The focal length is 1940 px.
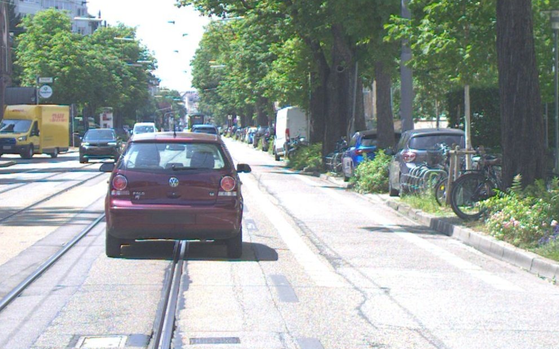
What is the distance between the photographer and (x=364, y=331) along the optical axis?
577 inches

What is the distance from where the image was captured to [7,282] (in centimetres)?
1869

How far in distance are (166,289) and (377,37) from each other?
35511mm

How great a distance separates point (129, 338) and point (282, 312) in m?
2.34

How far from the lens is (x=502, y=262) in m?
22.7

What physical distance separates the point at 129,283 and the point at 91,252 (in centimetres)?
483

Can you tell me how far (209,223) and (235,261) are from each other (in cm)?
52

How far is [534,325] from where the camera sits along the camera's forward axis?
15.2 m

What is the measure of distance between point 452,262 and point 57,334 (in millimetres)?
8843

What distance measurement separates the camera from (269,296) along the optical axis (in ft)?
56.8

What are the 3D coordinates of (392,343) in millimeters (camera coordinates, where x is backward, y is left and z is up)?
(-13904, -808, -1201)

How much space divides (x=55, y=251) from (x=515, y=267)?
556 centimetres

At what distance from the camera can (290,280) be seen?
19066 mm

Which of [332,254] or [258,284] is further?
[332,254]

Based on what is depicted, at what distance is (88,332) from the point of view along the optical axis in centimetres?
1420

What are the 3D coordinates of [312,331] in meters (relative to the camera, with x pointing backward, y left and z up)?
(-14.50, -0.24, -1.16)

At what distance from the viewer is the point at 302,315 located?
15.6m

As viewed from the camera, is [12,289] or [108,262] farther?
[108,262]

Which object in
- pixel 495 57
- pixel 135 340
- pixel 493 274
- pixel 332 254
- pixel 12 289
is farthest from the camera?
pixel 495 57

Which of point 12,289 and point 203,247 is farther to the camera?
point 203,247

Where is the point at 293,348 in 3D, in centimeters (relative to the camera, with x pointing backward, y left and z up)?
(-1335, -10, -119)

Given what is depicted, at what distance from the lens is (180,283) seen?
1841 cm

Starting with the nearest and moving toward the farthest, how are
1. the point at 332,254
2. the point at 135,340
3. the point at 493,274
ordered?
the point at 135,340, the point at 493,274, the point at 332,254
